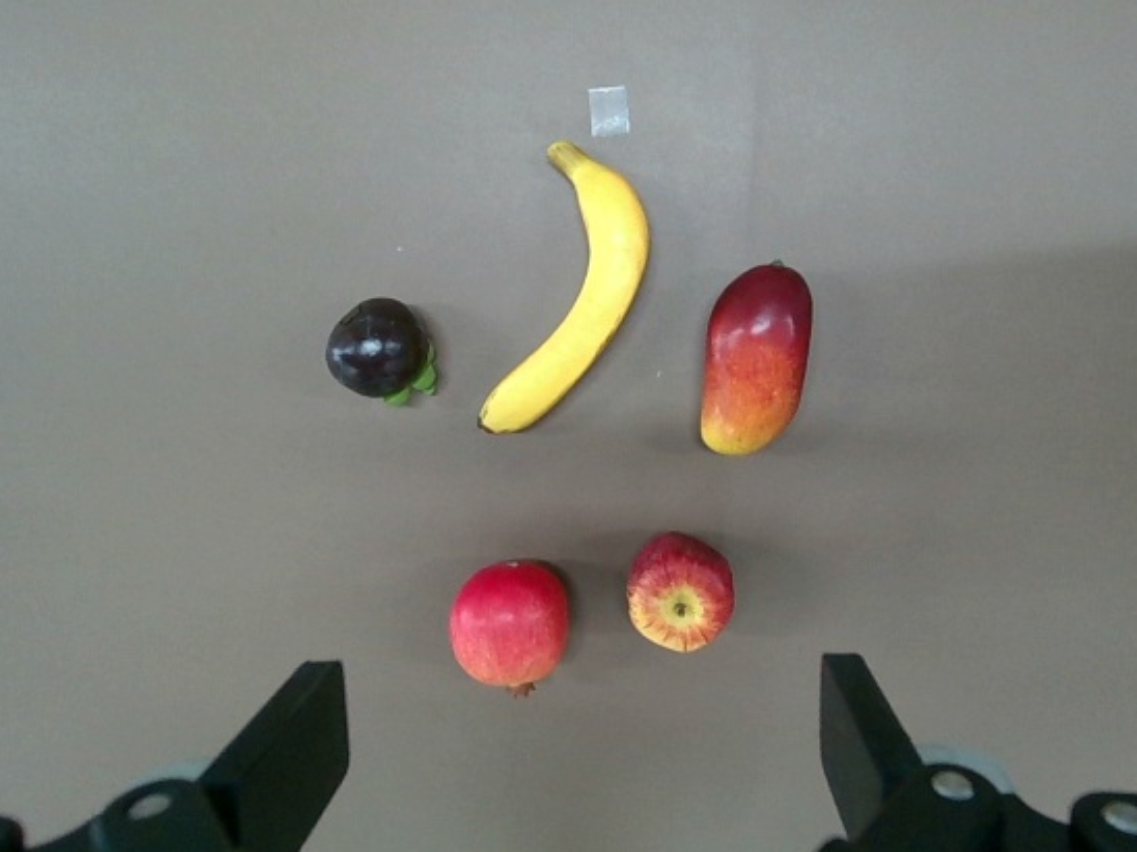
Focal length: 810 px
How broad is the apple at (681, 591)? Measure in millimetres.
roughly 65 millimetres
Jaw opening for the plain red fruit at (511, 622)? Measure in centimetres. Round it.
roughly 8 centimetres
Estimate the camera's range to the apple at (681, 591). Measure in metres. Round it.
roughly 0.49 metres
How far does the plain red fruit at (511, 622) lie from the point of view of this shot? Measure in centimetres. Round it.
roughly 50 centimetres
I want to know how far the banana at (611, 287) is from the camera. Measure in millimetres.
roughly 493 millimetres
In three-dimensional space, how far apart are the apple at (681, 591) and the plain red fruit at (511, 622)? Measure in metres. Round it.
roughly 0.11 metres
